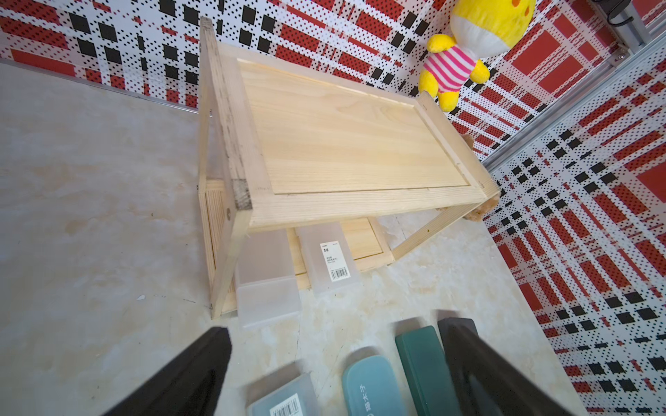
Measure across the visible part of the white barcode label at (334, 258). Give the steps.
Real size ~ 5.5 cm
Edges: (329, 242), (341, 279)
Size in the image = sqrt((341 - 329)**2 + (279 - 242)**2) = 39 px
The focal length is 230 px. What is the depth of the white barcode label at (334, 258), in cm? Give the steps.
Distance = focal length * real size / size in the image = 230 * 5.5 / 39 = 32.4 cm
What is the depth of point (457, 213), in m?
0.33
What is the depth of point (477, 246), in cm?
63.9
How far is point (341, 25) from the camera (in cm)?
41.1
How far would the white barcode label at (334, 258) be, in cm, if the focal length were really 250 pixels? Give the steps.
Distance = focal length * real size / size in the image = 250 * 5.5 / 39 = 35.3 cm
